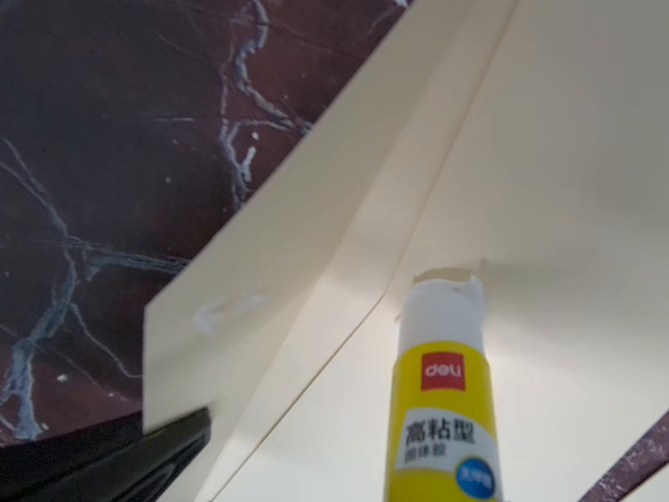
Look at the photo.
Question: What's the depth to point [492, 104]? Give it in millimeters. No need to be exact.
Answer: 110 millimeters

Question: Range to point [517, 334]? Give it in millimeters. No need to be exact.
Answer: 124 millimeters

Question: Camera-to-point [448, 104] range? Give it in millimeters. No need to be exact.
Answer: 113 millimeters

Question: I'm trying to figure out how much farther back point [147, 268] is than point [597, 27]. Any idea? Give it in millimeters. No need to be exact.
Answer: 57 millimeters

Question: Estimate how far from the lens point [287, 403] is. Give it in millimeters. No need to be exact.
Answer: 155 millimeters

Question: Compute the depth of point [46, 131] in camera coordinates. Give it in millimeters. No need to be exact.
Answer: 150 millimeters

